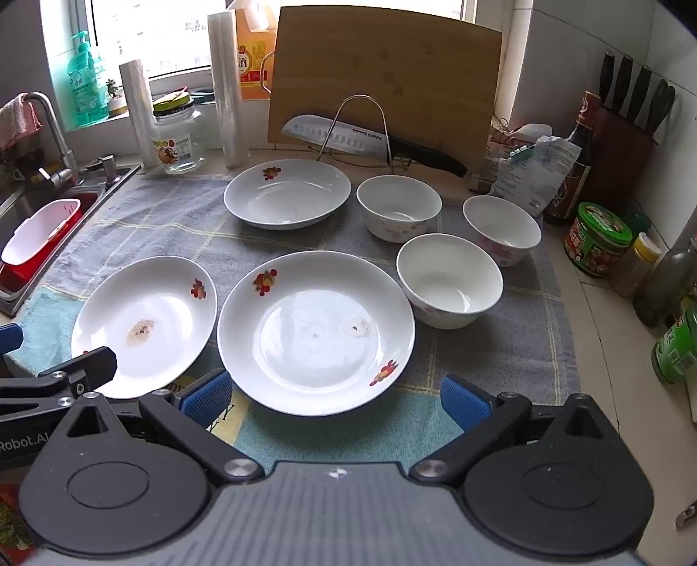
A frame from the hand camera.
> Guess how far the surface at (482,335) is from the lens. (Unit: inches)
12.8 in or so.
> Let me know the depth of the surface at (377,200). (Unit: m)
The surface at (377,200) sits about 0.437 m away.
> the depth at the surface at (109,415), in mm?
The camera is 66 mm from the surface at (109,415).
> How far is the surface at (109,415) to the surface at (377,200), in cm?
Approximately 42.3 cm.
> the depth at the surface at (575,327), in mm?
Close to 331 mm.
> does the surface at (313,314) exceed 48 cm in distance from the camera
no
